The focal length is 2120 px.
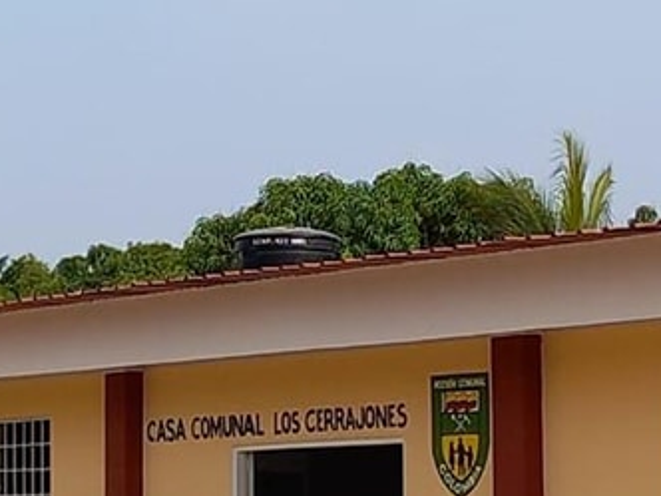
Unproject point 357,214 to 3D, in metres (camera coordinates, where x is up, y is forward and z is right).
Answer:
(0.58, 36.34, 0.46)

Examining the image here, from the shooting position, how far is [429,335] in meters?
12.5

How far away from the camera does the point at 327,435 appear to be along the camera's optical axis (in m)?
13.9

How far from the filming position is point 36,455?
16.2 m

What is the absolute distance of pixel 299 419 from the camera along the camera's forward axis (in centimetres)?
1415

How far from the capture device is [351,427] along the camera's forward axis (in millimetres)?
13782

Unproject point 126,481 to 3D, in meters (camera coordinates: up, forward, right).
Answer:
(-1.67, 15.16, -1.47)

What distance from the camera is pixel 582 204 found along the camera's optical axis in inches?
974

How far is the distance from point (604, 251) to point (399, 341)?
167cm

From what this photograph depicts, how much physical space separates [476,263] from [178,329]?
266 cm

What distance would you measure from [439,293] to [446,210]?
77.9 feet

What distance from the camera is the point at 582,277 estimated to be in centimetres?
1165

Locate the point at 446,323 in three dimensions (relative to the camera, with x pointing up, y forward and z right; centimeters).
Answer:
(-44, 1240, 68)

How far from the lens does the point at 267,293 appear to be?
44.1 feet

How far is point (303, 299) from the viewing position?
1323 cm
